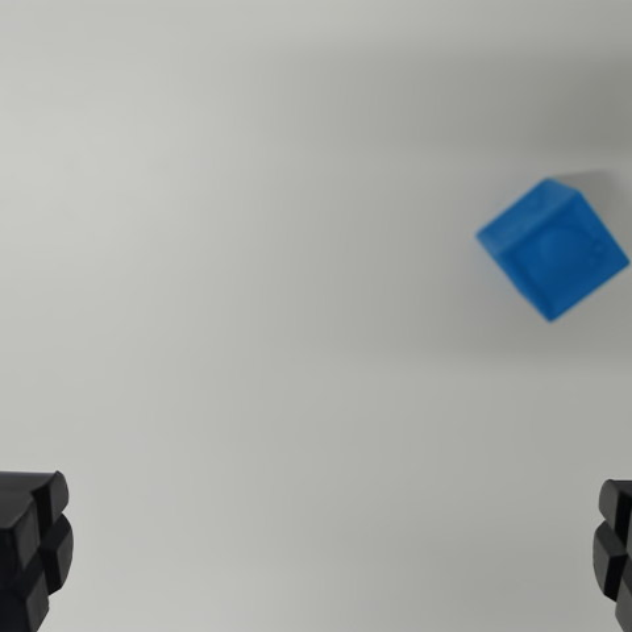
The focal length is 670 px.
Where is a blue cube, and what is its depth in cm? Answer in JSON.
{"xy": [554, 249], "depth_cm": 36.6}
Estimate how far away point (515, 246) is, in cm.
36.5
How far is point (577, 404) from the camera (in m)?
0.449
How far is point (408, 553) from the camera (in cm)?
47.9
